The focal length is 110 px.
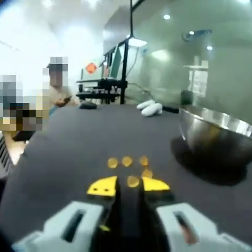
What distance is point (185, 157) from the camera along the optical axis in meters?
0.187

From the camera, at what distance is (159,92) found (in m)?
0.859

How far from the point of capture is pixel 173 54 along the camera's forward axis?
0.615 meters

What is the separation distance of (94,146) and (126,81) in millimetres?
767

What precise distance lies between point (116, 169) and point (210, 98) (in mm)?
576

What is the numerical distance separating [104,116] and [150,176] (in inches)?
12.55

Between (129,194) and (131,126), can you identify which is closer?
(129,194)

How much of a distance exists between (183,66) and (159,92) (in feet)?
1.040

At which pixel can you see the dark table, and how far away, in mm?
[62,152], 181 mm

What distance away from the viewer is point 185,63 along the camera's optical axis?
1.787ft

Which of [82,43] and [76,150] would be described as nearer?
[76,150]

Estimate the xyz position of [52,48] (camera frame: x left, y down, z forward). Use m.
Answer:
(2.300, -2.376, 2.170)

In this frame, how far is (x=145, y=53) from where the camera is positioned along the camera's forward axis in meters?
0.927

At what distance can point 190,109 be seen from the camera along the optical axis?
22.8 cm

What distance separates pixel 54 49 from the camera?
2.237 meters

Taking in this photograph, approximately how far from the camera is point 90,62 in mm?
3050

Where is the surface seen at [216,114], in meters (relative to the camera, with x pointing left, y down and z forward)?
(-0.239, -0.031, 0.216)

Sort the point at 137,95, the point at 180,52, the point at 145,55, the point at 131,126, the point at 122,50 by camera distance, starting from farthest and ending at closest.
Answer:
1. the point at 137,95
2. the point at 145,55
3. the point at 122,50
4. the point at 180,52
5. the point at 131,126

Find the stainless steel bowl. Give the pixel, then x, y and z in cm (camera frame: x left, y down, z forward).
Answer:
[219, 137], at (-11.4, 1.4, 9.8)
